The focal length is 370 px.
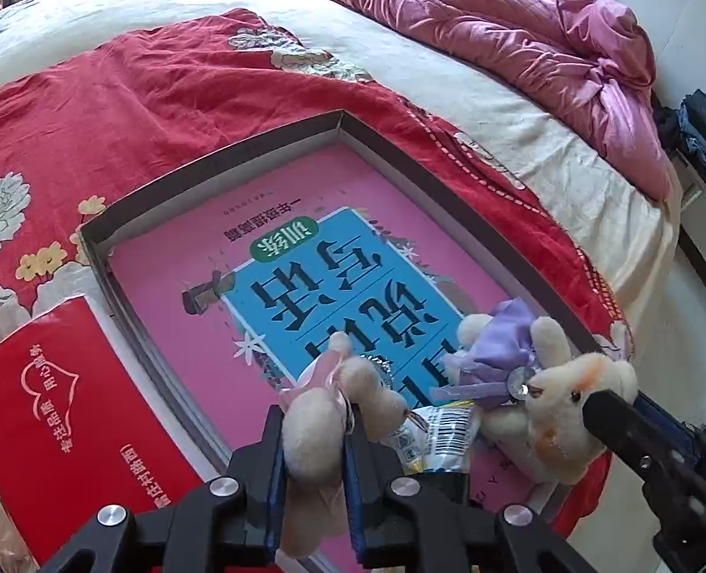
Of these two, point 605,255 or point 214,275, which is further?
point 605,255

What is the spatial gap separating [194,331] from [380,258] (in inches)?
5.04

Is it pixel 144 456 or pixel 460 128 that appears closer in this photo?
pixel 144 456

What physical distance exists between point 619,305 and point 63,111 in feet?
1.994

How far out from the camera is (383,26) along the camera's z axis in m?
0.563

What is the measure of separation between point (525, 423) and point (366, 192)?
0.196m

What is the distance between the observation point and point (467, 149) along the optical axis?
0.327 meters

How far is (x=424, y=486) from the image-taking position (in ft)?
0.249

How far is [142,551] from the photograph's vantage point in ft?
0.176

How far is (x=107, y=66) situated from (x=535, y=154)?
54.3cm

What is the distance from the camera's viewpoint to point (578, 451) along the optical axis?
126mm

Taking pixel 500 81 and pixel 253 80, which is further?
pixel 500 81

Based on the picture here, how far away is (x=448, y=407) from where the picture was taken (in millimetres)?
166

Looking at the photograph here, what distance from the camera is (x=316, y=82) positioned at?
0.326 m

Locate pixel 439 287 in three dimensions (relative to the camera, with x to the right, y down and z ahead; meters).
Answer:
(0.059, 0.000, 0.246)

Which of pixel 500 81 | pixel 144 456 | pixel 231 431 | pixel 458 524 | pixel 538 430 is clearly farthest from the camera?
pixel 500 81

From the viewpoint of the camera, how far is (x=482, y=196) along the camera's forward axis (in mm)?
309

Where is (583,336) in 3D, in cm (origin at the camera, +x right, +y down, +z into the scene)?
(16.7, 3.1, 22.6)

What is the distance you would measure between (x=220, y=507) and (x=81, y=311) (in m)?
0.089

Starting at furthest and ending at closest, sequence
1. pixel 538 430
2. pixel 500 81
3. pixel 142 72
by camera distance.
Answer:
pixel 500 81 → pixel 142 72 → pixel 538 430

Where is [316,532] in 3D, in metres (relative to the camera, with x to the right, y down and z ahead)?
(-0.009, 0.073, 0.092)

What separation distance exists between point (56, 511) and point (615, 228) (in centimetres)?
53.9

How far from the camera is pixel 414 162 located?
0.268m
